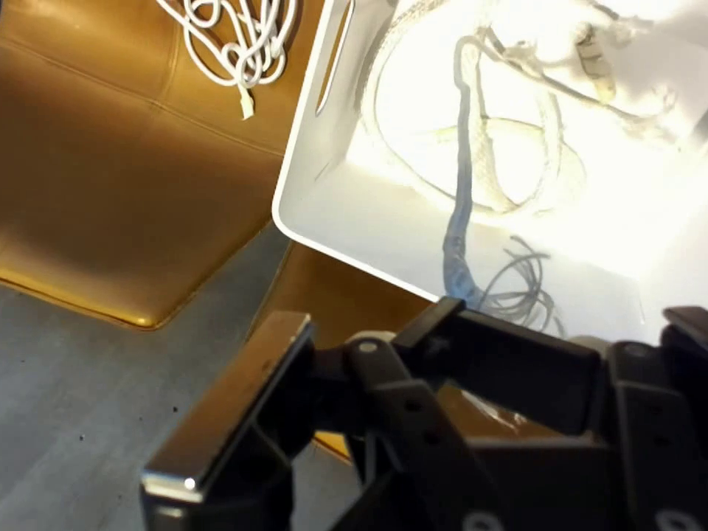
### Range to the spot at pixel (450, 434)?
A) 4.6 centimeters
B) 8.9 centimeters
B) 8.9 centimeters

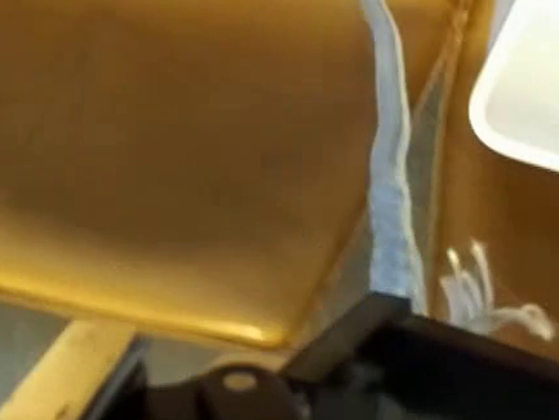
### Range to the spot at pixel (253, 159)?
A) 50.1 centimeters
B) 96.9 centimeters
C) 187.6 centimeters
A) 50.1 centimeters

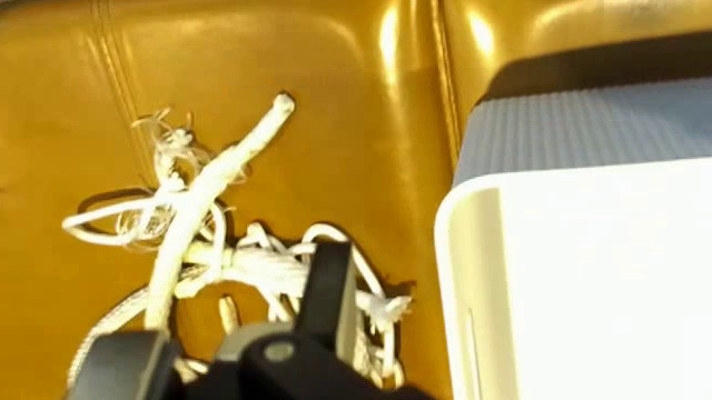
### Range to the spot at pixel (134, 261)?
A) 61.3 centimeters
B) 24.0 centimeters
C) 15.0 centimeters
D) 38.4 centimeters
A) 61.3 centimeters

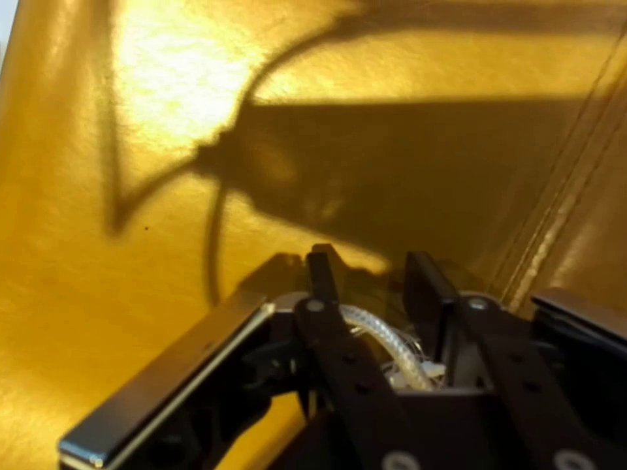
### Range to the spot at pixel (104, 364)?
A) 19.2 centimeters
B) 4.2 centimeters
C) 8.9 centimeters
A) 19.2 centimeters

